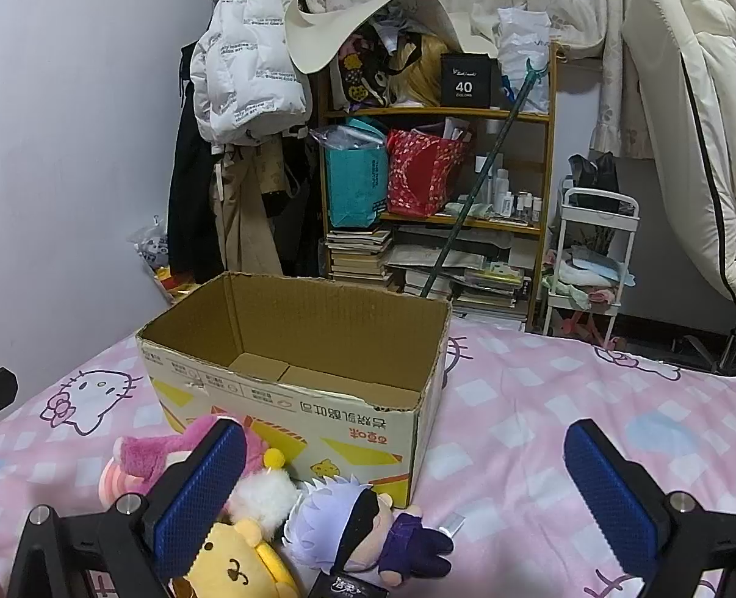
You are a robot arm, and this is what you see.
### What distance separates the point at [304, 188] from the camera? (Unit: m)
1.294 metres

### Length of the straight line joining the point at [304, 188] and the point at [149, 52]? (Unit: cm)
82.9 centimetres

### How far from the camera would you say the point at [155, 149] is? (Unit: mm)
1117 millimetres

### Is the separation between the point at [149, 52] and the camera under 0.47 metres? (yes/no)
No

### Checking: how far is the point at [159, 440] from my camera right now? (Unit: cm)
21.4 centimetres

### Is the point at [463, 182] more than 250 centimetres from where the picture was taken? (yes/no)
No

